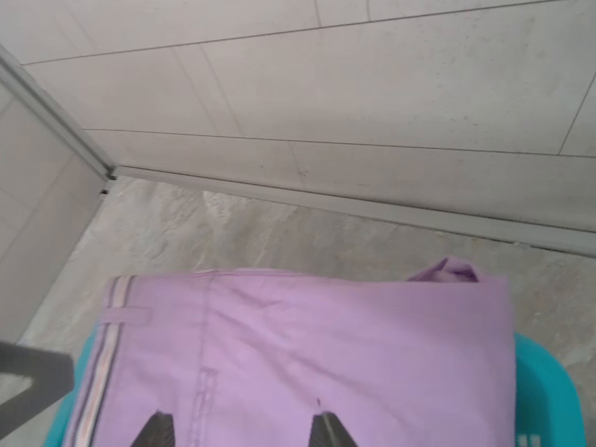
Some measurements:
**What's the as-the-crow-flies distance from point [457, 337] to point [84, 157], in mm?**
622 mm

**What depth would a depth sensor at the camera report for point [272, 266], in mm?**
425 mm

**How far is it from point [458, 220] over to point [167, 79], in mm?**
333 mm

